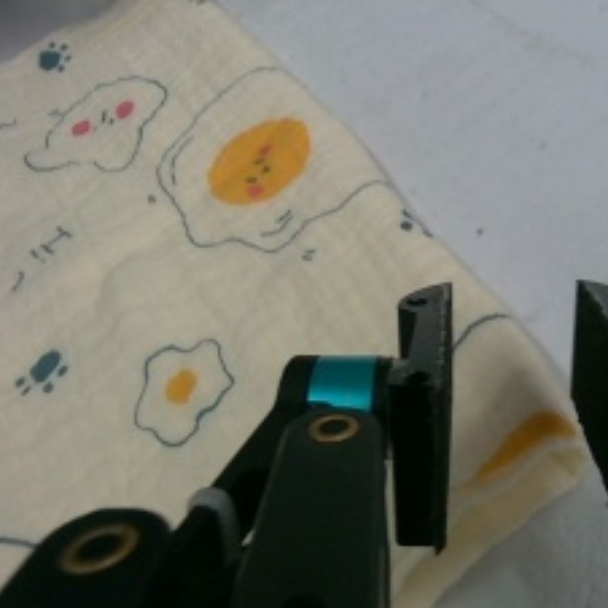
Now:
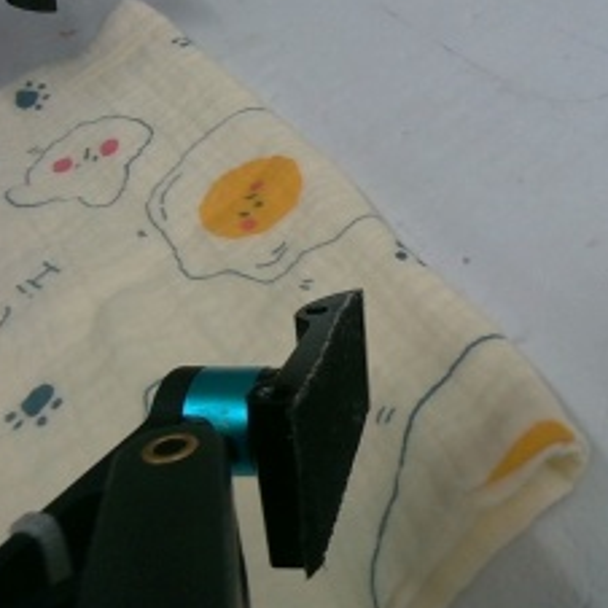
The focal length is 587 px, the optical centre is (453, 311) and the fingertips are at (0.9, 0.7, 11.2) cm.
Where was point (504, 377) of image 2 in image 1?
[504, 362]
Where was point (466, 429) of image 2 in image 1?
[463, 416]
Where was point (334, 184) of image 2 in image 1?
[343, 148]
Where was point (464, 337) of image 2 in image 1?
[466, 316]
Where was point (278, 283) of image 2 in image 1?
[281, 253]
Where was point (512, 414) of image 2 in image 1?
[509, 403]
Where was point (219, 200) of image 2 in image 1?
[228, 165]
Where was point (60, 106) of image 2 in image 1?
[81, 67]
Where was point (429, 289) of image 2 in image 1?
[433, 262]
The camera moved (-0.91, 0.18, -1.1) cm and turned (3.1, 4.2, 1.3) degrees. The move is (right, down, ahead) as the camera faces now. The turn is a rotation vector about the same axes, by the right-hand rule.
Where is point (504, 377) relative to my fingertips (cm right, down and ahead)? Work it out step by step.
In image 1: (504, 362)
Lens distortion: small
Without the rotation = (504, 362) rotated by (-3.1, -4.2, -1.3) degrees = (463, 393)
Disparity in x = 463 − 504 = -41 px
Pixels from centre = 463 − 453 = 10 px
Depth = (focal length × move right − pixels from centre × move ahead) ÷ disparity = (587 × (-0.91) − 10 × (-1.1)) ÷ (-41) = (-534.17 − (-11)) ÷ (-41) = -523.17 ÷ (-41) = 12.8 cm
Right of the camera = (x − centre x) × depth ÷ focal length = (504 − 453) × 12.8 ÷ 587 = 1.1 cm
Down from the camera = (y − centre y) × depth ÷ focal length = (377 − 311) × 12.8 ÷ 587 = 1.4 cm
From the fingertips = (right, down, depth) − fingertips = (1.1, 1.4, 12.8) − (0.9, 0.7, 11.2) = (0.2, 0.7, 1.6) cm
Between the fingers? maybe
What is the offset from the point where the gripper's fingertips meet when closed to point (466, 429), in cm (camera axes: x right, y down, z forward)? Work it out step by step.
In image 1: (463, 416)
Lens distortion: small
Without the rotation = (463, 416) rotated by (-3.1, -4.2, -1.3) degrees = (423, 450)
Disparity in x = 423 − 466 = -43 px
Pixels from centre = 423 − 453 = -30 px
Depth = (focal length × move right − pixels from centre × move ahead) ÷ disparity = (587 × (-0.91) − (-30) × (-1.1)) ÷ (-43) = (-534.17 − 33) ÷ (-43) = -567.17 ÷ (-43) = 13.2 cm
Right of the camera = (x − centre x) × depth ÷ focal length = (466 − 453) × 13.2 ÷ 587 = 0.3 cm
Down from the camera = (y − centre y) × depth ÷ focal length = (429 − 311) × 13.2 ÷ 587 = 2.7 cm
From the fingertips = (right, down, depth) − fingertips = (0.3, 2.7, 13.2) − (0.9, 0.7, 11.2) = (-0.6, 2.0, 2.0) cm
Between the fingers? no
